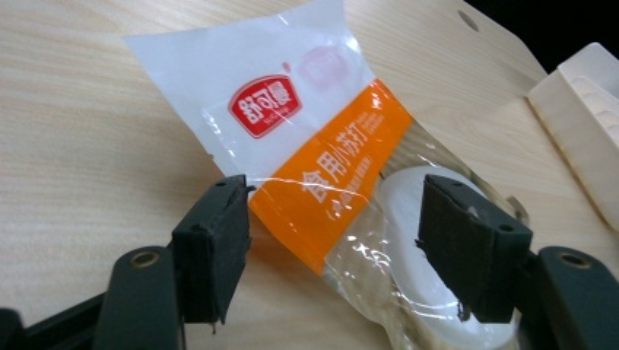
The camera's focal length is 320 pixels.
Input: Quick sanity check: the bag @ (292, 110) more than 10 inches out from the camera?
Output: Nope
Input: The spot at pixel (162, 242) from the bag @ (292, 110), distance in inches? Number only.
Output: 3.0
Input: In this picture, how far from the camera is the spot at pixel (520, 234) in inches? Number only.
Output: 2.7
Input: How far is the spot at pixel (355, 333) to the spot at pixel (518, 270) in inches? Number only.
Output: 3.4
